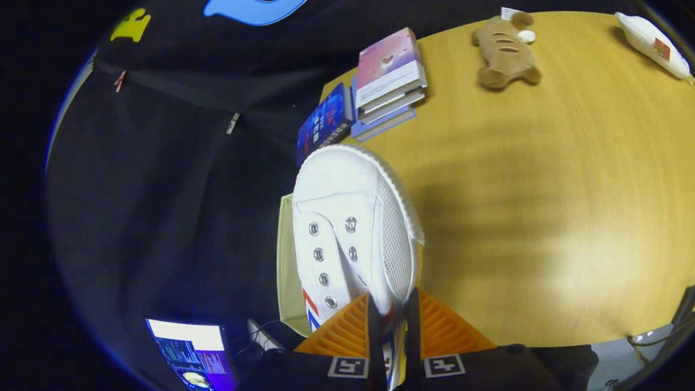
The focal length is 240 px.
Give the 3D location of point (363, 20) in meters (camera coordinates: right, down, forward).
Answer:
(0.009, -0.607, 0.540)

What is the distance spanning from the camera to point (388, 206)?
13.3 centimetres

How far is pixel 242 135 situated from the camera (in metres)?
1.07

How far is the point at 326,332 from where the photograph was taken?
96 millimetres

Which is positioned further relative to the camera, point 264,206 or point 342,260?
point 264,206

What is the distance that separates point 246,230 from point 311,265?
0.96 meters

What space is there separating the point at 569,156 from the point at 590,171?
43mm

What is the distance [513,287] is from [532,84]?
0.40 metres

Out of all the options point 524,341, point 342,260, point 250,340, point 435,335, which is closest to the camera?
point 435,335

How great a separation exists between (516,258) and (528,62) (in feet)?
1.25

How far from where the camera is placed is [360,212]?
5.48 inches

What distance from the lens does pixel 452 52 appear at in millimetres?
435

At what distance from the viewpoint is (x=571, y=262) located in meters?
0.20

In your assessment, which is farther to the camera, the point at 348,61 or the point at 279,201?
the point at 279,201

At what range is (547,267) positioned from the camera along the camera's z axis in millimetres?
231

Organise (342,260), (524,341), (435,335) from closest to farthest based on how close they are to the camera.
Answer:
(435,335) → (342,260) → (524,341)

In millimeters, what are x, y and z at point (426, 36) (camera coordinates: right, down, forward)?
(205, -559, 541)

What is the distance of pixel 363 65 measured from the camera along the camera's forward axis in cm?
51.1

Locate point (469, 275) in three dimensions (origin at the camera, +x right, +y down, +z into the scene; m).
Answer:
(0.187, 0.147, 0.322)

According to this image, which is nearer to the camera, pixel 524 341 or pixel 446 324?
pixel 446 324

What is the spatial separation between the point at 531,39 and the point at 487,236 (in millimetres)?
464

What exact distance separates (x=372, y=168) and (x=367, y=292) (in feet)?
0.28

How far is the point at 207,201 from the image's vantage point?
3.061 feet
